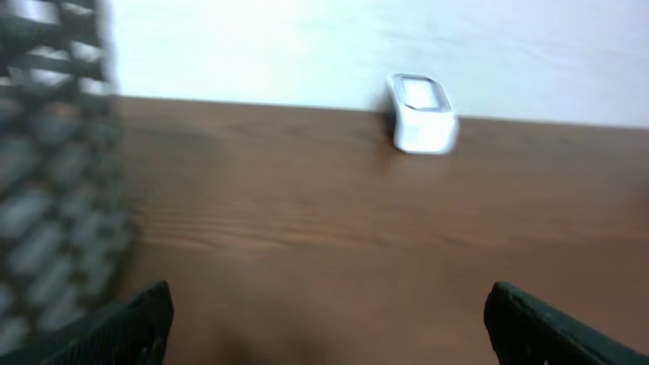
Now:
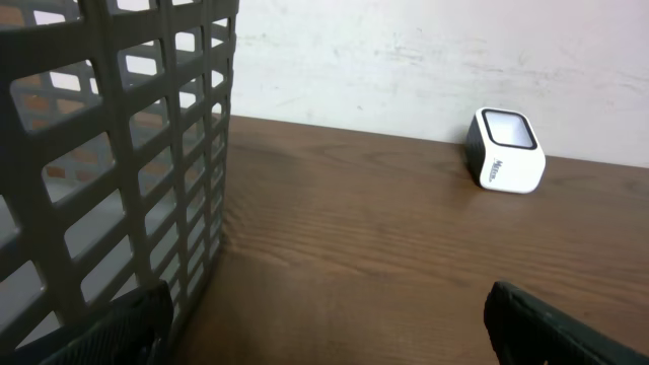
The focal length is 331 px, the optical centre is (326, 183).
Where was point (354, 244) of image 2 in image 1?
[279, 219]
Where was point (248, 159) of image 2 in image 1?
[159, 143]
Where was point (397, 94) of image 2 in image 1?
[312, 64]
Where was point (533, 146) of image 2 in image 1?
[446, 108]
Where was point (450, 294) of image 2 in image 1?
[375, 254]
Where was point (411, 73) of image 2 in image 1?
[324, 42]
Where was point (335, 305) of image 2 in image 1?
[263, 282]
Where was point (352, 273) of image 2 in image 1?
[279, 247]
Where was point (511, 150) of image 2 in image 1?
[425, 114]
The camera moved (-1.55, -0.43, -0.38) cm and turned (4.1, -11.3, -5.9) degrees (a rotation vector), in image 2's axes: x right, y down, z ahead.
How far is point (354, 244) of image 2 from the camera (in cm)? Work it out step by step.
In image 1: (279, 219)
Lens distortion: small
Corrected for the turn = (279, 219) rotated by (-4.1, 11.3, 5.9) degrees = (340, 241)
Disparity in x = 340 - 354 = -14 px
Pixels from centre = 340 - 326 = 14 px
Depth = (focal length * move right - pixels from centre * move ahead) / disparity = (331 * (-1.55) - 14 * (-0.38)) / (-14) = (-513.05 - (-5.32)) / (-14) = -507.73 / (-14) = 36.3 cm
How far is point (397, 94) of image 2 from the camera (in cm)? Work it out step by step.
In image 1: (312, 64)
Lens distortion: small
Corrected for the turn = (312, 64) rotated by (-4.1, 11.3, 5.9) degrees = (388, 91)
Disparity in x = 388 - 397 = -9 px, too small to triangulate
Depth by eye ~ 58.5 cm
